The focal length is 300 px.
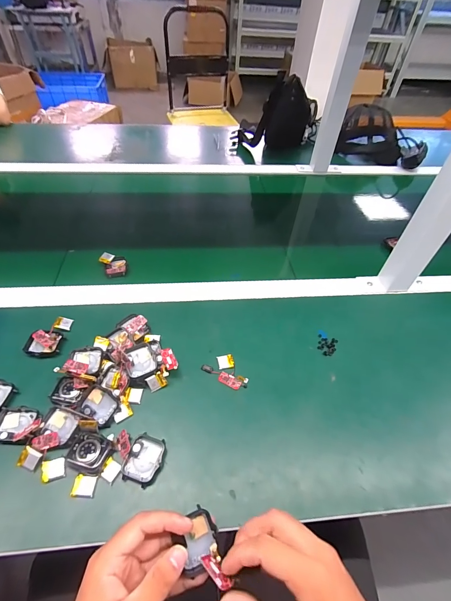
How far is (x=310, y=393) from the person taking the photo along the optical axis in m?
0.393

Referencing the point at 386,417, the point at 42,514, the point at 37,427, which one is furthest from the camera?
the point at 386,417

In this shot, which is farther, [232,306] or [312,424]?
[232,306]

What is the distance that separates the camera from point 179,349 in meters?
0.424

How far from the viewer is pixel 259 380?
40.3 centimetres

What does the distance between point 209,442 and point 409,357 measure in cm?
31.5

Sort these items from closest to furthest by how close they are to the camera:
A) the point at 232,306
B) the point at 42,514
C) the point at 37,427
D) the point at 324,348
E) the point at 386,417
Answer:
the point at 42,514, the point at 37,427, the point at 386,417, the point at 324,348, the point at 232,306

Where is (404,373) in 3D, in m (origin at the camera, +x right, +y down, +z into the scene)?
(0.253, 0.103, 0.426)

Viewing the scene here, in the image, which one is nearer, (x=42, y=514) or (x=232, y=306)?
(x=42, y=514)

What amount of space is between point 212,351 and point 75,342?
0.630 ft

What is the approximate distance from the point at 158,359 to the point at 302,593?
263 mm

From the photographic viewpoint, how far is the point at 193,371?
40.5cm

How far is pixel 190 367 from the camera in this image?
0.408 metres

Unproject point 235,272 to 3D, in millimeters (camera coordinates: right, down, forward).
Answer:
(21, -61, 671)

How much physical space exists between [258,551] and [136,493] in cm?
14.3

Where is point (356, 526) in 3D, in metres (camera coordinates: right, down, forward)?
(0.218, 0.377, 0.504)

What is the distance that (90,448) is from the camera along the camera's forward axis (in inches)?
12.86

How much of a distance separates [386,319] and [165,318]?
1.151ft

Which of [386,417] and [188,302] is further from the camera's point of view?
[188,302]

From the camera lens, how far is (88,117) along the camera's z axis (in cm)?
218.0

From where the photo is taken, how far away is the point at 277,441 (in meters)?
0.357

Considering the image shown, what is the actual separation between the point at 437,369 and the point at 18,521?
53.5cm

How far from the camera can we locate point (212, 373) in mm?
404
